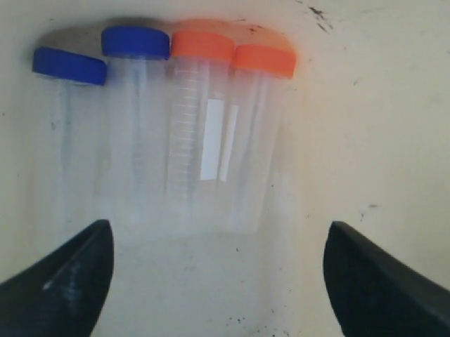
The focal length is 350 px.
Operator: In the wrist camera image, does the blue cap located at column 52, row 62 need to be moved right or left to be at the orange-red cap located at column 275, row 61?
Robot: Right
Operator: Would the gripper fingertips overshoot the blue cap located at column 52, row 62 given a forward move of 1 inch?
Robot: No
Operator: If the camera-carrying gripper advances 8.8 inches, do the fingertips stop short of the point even with the orange-red cap located at column 275, row 61?
Robot: No
